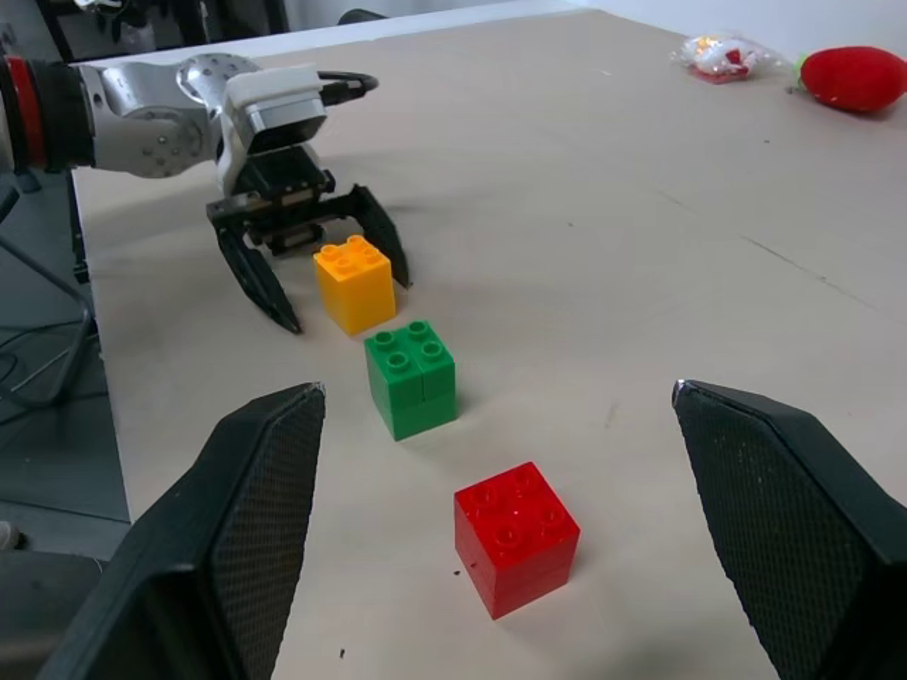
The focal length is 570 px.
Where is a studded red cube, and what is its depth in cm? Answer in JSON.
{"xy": [517, 534], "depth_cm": 16.5}
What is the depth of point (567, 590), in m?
0.189
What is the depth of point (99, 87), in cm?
30.6
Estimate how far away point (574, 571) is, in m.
0.194
